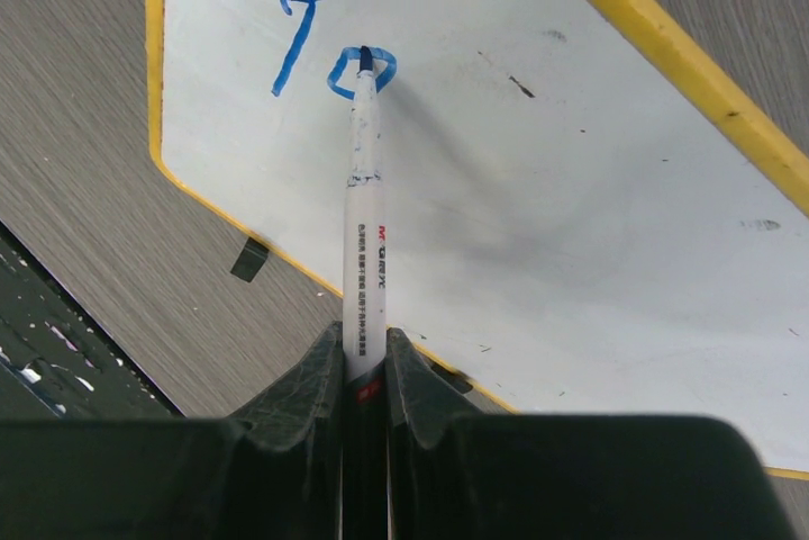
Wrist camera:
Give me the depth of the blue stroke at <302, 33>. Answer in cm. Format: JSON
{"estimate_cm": 12.5}
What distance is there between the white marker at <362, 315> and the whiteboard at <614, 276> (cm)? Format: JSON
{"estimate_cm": 8.3}
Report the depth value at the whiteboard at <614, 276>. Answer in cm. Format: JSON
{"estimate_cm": 14.8}
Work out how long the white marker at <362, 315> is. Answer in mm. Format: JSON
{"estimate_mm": 79}
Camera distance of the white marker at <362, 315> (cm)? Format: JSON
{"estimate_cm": 11.5}
